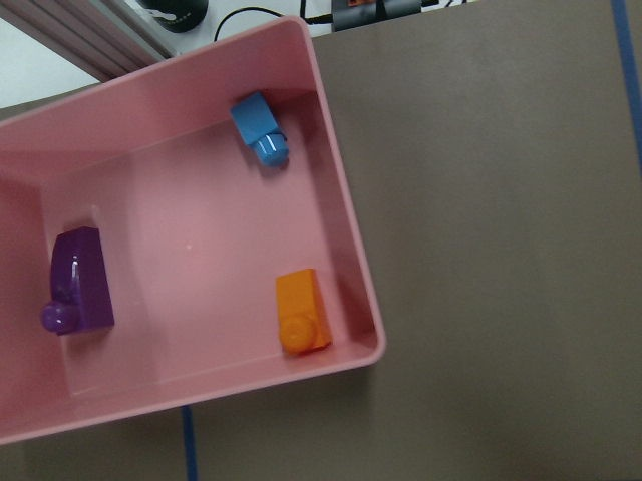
[request] Which is nearer in depth, the point at (136, 79) or the point at (14, 169)?
(A) the point at (136, 79)
(B) the point at (14, 169)
[reply] A
[request] Work out how far the point at (366, 246) is from the camera's viewpoint.
(A) 207 millimetres
(B) 393 millimetres
(C) 746 millimetres
(D) 1416 millimetres
[reply] B
[request] From this vantage point, how far off is the point at (114, 309)?
(A) 622 millimetres
(B) 437 millimetres
[reply] B
[request] Depth estimate for the point at (156, 289), please.
(A) 876 millimetres
(B) 430 millimetres
[reply] B
[request] How far off is the point at (67, 279) from whoever took this picture?
(A) 1712 millimetres
(B) 3514 millimetres
(C) 407 millimetres
(D) 834 millimetres
[reply] C
